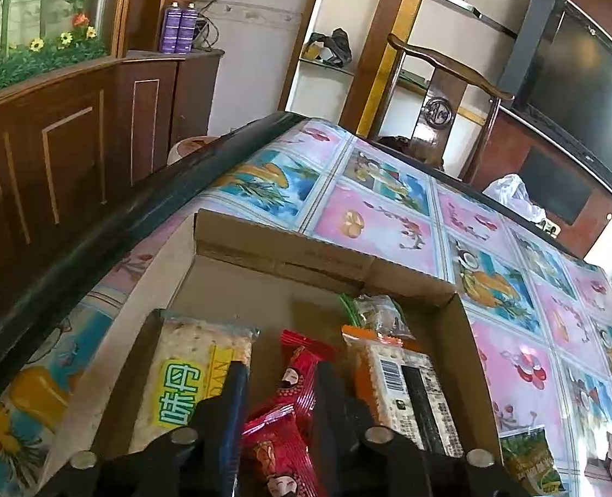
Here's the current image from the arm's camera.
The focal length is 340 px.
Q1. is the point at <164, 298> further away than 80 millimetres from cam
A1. Yes.

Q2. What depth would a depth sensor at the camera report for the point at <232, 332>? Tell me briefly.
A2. Close to 167 millimetres.

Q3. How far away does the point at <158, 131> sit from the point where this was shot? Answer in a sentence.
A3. It's about 1224 millimetres away.

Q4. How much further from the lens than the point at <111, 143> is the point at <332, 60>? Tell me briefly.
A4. About 169 millimetres further away.

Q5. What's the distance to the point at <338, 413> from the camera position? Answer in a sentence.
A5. The depth is 84 millimetres.

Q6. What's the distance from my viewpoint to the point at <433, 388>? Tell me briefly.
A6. 174 millimetres, roughly.

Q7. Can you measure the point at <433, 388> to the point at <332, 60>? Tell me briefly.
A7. Roughly 1362 millimetres.

